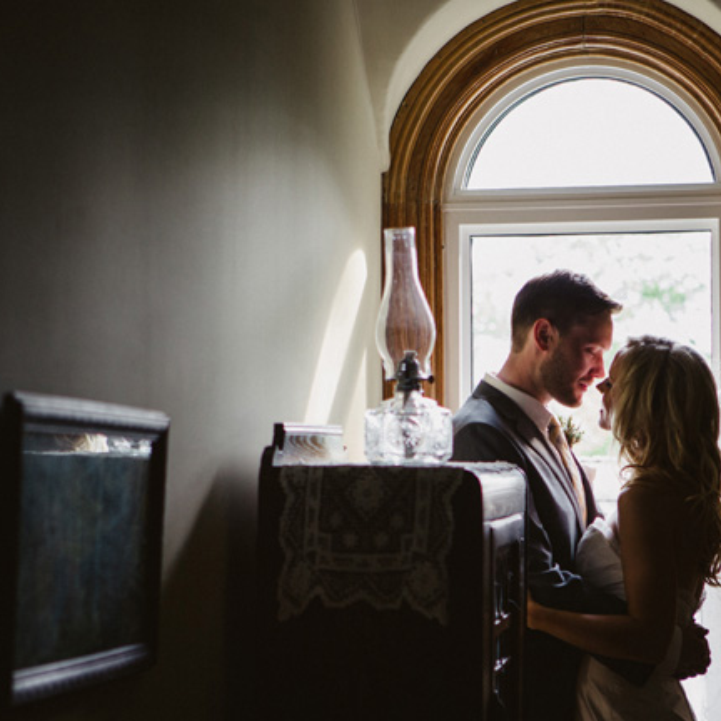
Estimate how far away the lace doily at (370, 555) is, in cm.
157.1
